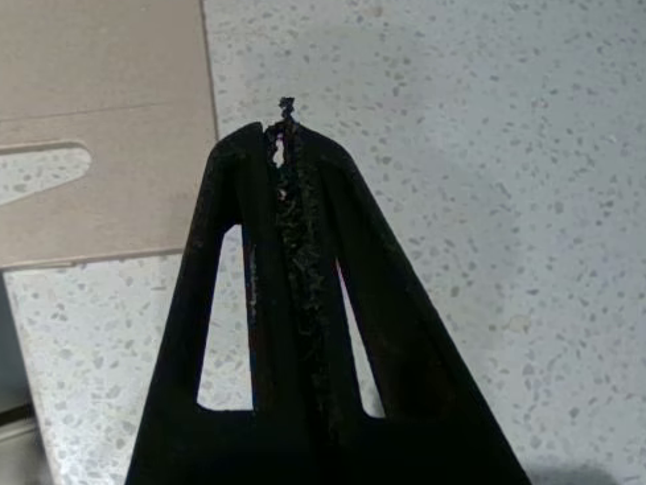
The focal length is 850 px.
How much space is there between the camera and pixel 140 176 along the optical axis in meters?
0.331

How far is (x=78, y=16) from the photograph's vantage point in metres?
0.353

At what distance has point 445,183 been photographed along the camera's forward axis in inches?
13.80

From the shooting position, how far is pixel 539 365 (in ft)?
1.078

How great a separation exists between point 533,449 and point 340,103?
0.151m

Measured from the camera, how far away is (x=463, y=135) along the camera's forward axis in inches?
14.12

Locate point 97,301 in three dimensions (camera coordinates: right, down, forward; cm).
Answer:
(-8.0, 2.1, 29.4)

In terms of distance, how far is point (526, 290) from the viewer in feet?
1.112

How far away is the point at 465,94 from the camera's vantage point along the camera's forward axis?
365 millimetres

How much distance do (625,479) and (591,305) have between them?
0.062 metres

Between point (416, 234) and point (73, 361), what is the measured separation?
139 millimetres

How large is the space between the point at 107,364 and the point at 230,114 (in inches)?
4.63

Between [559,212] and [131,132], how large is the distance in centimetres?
17.2

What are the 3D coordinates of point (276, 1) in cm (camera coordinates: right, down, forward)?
(-2.1, -10.5, 36.9)

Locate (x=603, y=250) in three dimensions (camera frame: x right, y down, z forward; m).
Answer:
(0.106, 0.002, 0.349)

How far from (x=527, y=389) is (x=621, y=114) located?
0.126 m

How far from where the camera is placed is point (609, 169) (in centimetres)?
36.2

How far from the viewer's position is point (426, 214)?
344mm
